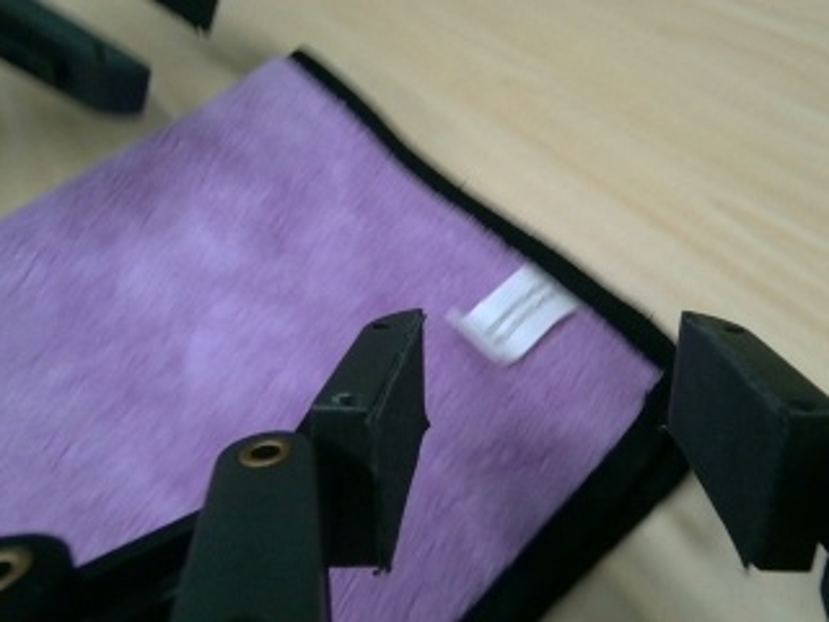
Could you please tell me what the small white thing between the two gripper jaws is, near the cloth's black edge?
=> A white fabric tag.
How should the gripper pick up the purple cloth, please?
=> Please pinch a corner or the black edging gently between the jaws and lift slowly.
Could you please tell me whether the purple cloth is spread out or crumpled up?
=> The purple cloth is spread out flat on the surface.
What's the overall length of the label at column 516, row 312?
=> ~3.0 centimetres
